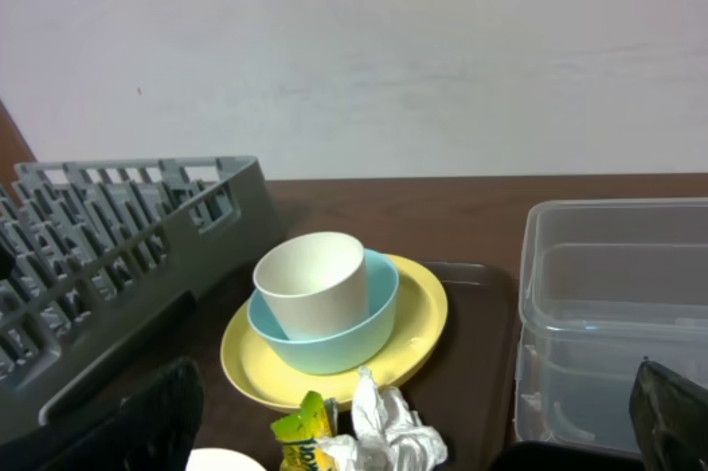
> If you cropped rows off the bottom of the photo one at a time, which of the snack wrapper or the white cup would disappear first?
the snack wrapper
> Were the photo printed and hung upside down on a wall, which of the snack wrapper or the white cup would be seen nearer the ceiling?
the snack wrapper
